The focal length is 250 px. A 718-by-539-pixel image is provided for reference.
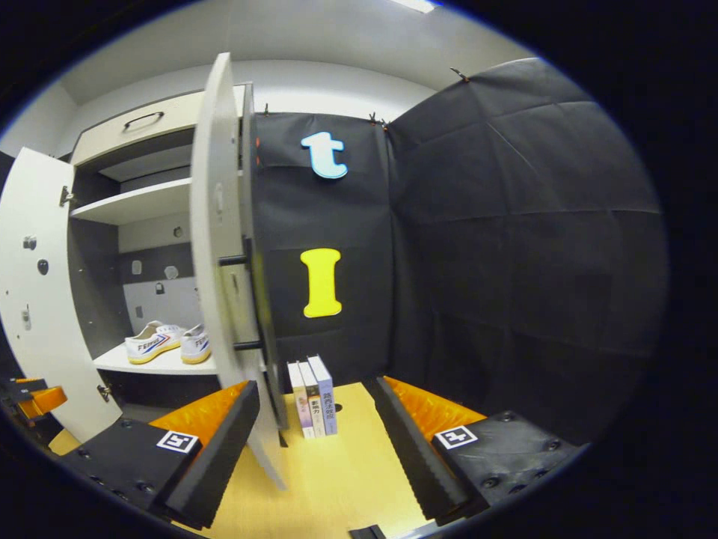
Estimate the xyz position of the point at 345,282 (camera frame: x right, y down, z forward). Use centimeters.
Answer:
(-5.5, 6.3, 101.8)

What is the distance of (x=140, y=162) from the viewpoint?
38.7cm

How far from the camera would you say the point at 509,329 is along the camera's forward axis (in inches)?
24.09

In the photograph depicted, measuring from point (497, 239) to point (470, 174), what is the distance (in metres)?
0.264

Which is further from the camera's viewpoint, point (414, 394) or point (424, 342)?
point (424, 342)

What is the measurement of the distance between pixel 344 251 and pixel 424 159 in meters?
0.572

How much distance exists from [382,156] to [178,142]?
96.0 centimetres

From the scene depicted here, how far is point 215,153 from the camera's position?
18.6 cm

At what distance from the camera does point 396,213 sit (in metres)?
1.080

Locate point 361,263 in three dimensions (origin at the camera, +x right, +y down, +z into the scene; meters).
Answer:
(0.013, -0.028, 1.050)

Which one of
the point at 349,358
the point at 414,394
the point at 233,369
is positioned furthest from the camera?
the point at 349,358

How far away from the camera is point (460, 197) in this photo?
75.4 cm

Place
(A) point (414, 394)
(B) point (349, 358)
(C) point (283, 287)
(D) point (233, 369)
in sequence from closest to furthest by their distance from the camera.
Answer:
(A) point (414, 394), (D) point (233, 369), (C) point (283, 287), (B) point (349, 358)

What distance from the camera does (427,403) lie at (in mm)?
102

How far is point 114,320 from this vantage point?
409 mm

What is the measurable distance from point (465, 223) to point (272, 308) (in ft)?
2.617

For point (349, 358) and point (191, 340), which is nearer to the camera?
point (191, 340)

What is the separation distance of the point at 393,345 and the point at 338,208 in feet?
2.550

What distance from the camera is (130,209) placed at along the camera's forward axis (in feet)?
1.275

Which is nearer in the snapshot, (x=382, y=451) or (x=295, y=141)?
(x=382, y=451)

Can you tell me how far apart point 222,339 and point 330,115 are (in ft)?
4.101

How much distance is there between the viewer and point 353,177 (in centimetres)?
102.6

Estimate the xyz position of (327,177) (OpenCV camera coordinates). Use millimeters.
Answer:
(-119, -449, 956)
